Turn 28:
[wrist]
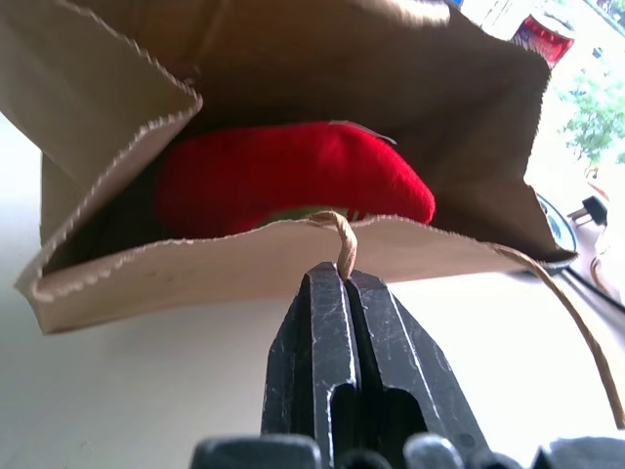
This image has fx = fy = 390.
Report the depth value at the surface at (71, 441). 6.3 inches
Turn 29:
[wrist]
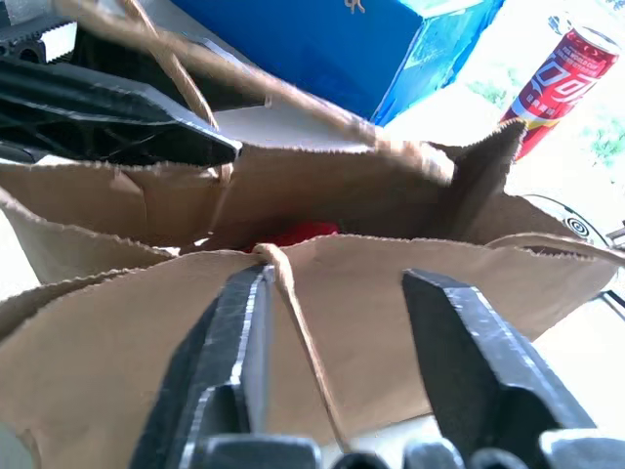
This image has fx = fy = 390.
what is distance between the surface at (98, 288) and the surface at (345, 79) 14.6 inches
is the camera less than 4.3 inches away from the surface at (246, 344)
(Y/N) Y
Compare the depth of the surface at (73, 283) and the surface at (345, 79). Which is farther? The surface at (345, 79)
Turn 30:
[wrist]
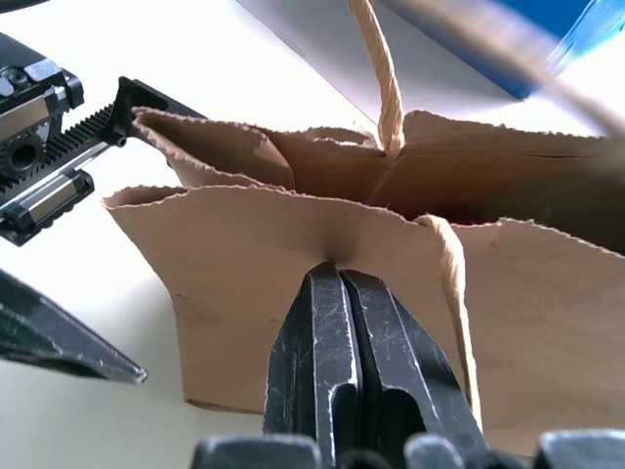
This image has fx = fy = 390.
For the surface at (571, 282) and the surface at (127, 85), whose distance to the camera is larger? The surface at (127, 85)
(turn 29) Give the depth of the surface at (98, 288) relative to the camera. 4.0 inches
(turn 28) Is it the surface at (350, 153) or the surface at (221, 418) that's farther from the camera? The surface at (221, 418)
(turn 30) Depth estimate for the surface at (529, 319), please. 4.1 inches
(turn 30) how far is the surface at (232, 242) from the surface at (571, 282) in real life 3.2 inches
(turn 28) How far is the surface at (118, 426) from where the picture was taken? 6.6 inches
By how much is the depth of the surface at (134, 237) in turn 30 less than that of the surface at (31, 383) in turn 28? 2.7 inches
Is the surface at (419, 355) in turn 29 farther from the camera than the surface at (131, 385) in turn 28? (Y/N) N
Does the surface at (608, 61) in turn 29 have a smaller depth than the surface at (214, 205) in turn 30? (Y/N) N
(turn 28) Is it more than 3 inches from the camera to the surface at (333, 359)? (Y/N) N
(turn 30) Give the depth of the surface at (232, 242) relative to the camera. 3.8 inches
